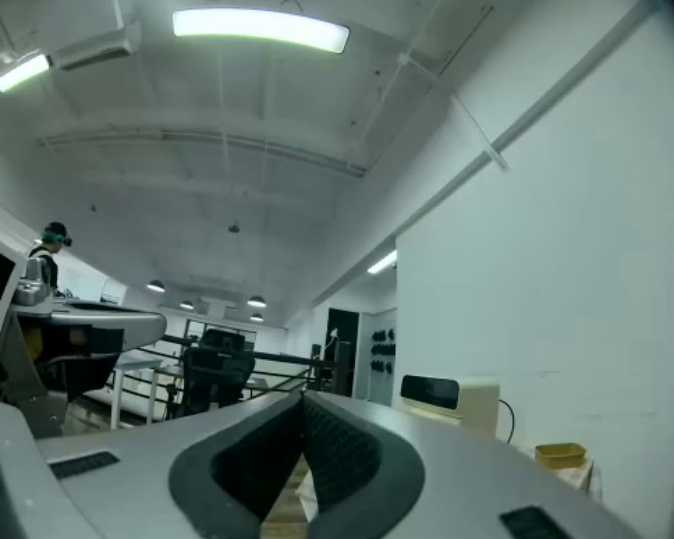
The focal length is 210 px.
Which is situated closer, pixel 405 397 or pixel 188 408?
pixel 405 397

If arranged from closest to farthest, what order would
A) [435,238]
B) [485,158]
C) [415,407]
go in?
1. [415,407]
2. [485,158]
3. [435,238]

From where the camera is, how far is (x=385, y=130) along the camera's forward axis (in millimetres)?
2069

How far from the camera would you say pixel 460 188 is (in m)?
1.240

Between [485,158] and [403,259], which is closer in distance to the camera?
[485,158]

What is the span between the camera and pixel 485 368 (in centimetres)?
84.2

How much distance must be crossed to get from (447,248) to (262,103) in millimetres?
2194

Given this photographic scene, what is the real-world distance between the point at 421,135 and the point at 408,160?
0.238m

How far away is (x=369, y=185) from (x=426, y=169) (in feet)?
3.286

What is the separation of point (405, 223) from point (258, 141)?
1938 millimetres

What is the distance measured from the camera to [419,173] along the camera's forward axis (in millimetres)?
1589

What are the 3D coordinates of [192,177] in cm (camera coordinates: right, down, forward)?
(-210.0, -143.6, 261.3)

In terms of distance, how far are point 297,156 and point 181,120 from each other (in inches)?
56.93

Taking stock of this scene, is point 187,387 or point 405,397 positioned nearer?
point 405,397

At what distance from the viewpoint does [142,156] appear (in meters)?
2.091

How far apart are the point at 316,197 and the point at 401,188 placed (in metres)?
1.702

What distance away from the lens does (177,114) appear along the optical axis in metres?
1.695

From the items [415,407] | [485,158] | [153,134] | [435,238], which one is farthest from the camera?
[153,134]

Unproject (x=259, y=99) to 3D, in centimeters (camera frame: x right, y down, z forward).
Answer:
(-72.1, -175.6, 176.4)

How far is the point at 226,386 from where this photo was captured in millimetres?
1264

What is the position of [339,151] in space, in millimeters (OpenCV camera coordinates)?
(51, -1409, 2379)

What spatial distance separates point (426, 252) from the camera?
1.445m

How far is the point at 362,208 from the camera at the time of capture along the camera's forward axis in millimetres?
2533
